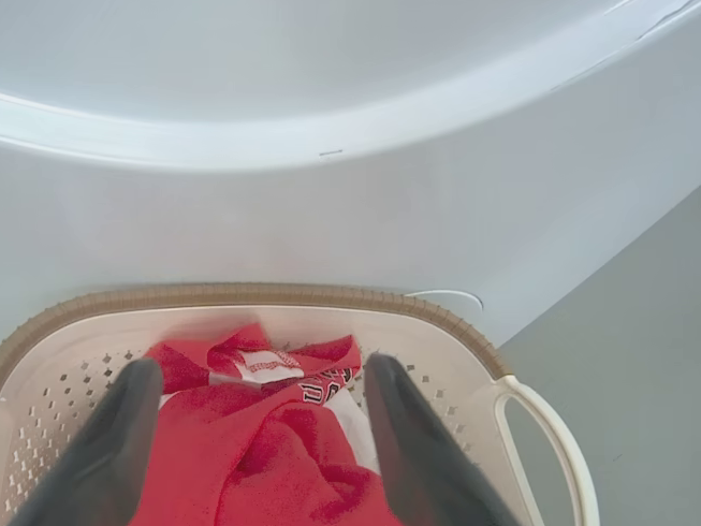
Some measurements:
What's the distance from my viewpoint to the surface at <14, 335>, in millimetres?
approx. 231 mm
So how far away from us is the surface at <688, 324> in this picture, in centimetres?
approx. 71.3 cm
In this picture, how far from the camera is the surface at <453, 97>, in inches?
approx. 9.4 in
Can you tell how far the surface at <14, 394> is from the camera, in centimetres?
approx. 23.2 cm
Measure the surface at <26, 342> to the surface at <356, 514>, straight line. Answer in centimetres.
approx. 18.0 cm
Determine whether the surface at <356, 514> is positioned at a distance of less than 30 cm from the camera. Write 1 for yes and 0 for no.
1
